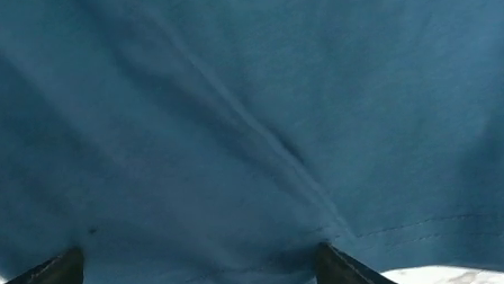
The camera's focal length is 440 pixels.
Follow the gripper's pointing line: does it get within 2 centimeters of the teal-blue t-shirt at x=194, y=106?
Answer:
no
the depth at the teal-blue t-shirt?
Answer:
12 centimeters
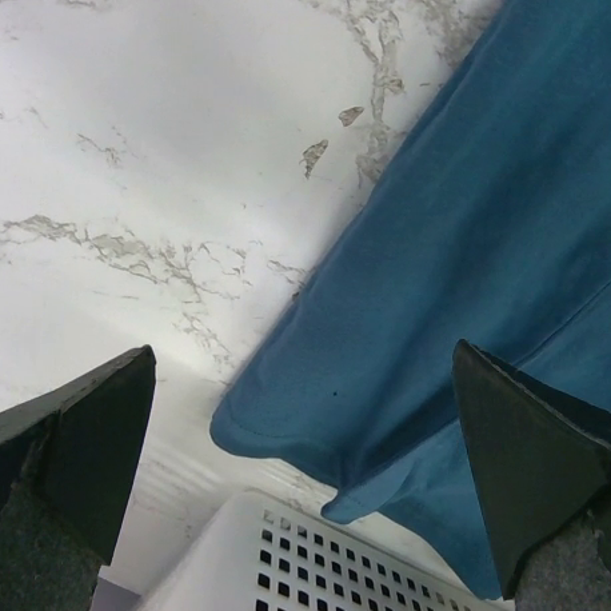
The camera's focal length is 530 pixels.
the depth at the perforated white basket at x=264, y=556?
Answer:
25 centimeters
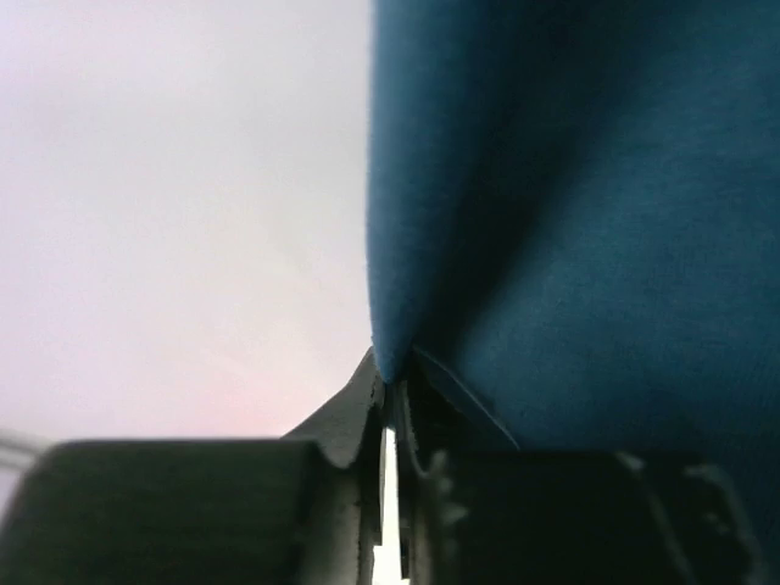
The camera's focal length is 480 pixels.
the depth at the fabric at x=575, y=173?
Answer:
16 centimeters
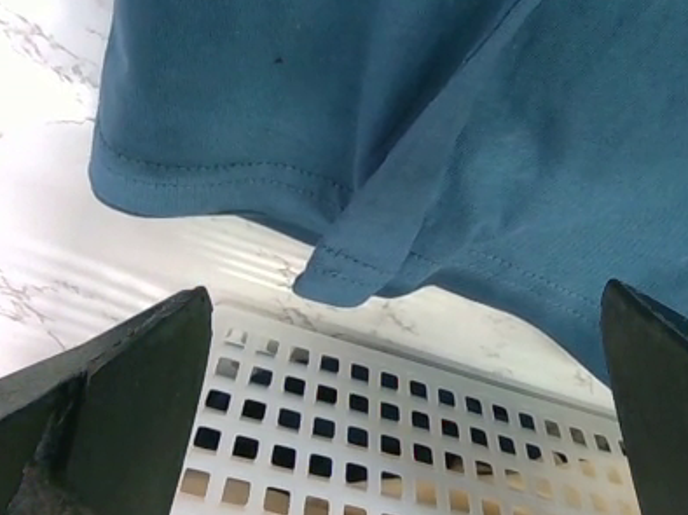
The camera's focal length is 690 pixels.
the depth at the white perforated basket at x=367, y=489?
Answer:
19 centimeters
